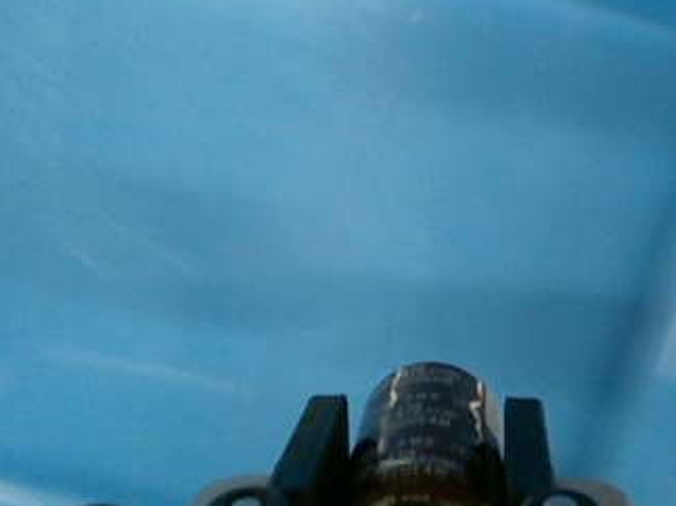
The depth of the capacitor at 427,412 is 15.4 centimetres.
From where the picture was taken, point 589,352 is about 25.2 centimetres away.
The camera is separated from point 197,193 by 25.3 centimetres.
The estimated depth of point 425,423 from the camera is 15.1 centimetres.
The camera sees point 241,174 at a depth of 24.9 centimetres.
Seen from the camera, of point 28,433 and point 633,187 the further one is point 28,433.
The straight-line distance between the capacitor at 427,412 and point 28,433 is 18.1 centimetres.
